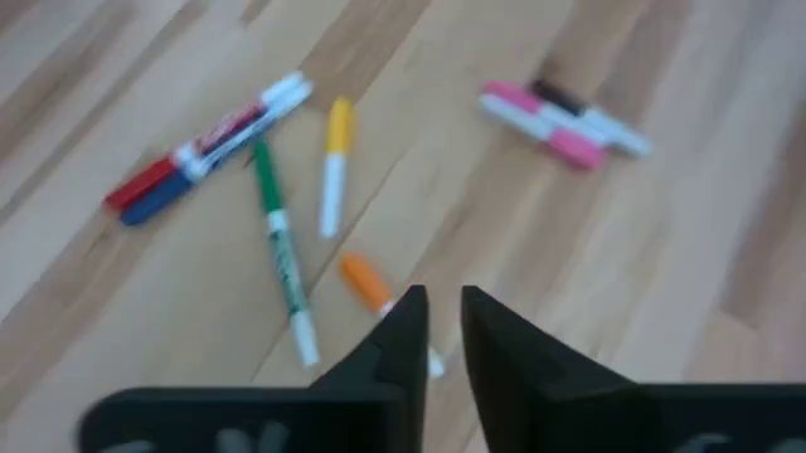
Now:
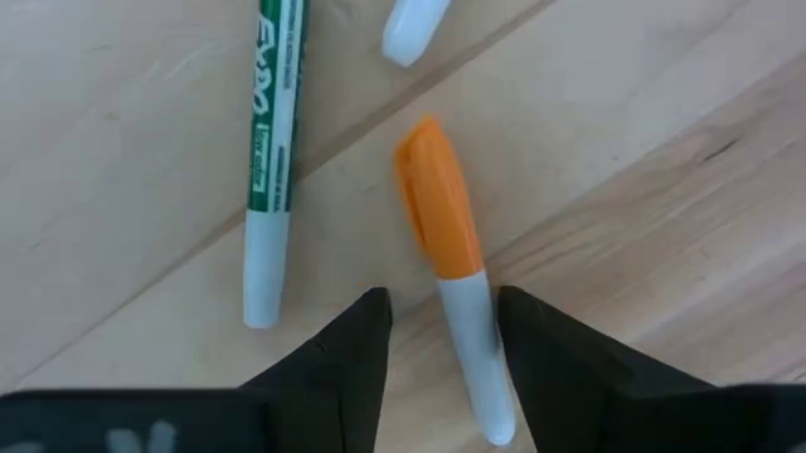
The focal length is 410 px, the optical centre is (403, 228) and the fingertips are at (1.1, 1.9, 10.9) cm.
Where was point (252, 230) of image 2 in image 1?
[297, 322]
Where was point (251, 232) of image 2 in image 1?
[296, 323]
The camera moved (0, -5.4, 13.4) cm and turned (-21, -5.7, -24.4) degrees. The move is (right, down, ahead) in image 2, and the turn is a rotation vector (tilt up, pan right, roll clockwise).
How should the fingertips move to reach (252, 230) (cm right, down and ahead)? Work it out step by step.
Match in image 1: (297, 322)
Lens distortion: small
Without the rotation = (297, 322) rotated by (21, 5.7, 24.4) degrees = (342, 131)
Shift in y = 131 - 230 = -99 px
Pixels from centre = 131 - 228 = -97 px
Depth = (focal length · move down - pixels from centre · move ahead) / shift = (410 · (-5.4) - (-97) · 13.4) / (-99) = (-2214 - (-1299.8)) / (-99) = -914.2 / (-99) = 9.2 cm
Right of the camera = (x - centre x) · depth / focal length = (252 - 403) · 9.2 / 410 = -3.4 cm
Down from the camera = (y - centre y) · depth / focal length = (230 - 228) · 9.2 / 410 = 0.0 cm
Offset = (right, down, depth) - fingertips = (-3.4, 0.0, 9.2) - (1.1, 1.9, 10.9) = (-4.5, -1.9, -1.7) cm
Is that point where the fingertips would close? no
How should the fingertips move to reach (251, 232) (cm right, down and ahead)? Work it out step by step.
Match in image 1: (296, 323)
Lens distortion: small
Without the rotation = (296, 323) rotated by (21, 5.7, 24.4) degrees = (340, 131)
Shift in y = 131 - 232 = -101 px
Pixels from centre = 131 - 228 = -97 px
Depth = (focal length · move down - pixels from centre · move ahead) / shift = (410 · (-5.4) - (-97) · 13.4) / (-101) = (-2214 - (-1299.8)) / (-101) = -914.2 / (-101) = 9.1 cm
Right of the camera = (x - centre x) · depth / focal length = (251 - 403) · 9.1 / 410 = -3.4 cm
Down from the camera = (y - centre y) · depth / focal length = (232 - 228) · 9.1 / 410 = 0.1 cm
Offset = (right, down, depth) - fingertips = (-3.4, 0.1, 9.1) - (1.1, 1.9, 10.9) = (-4.5, -1.8, -1.8) cm
Is that point where the fingertips would close? no
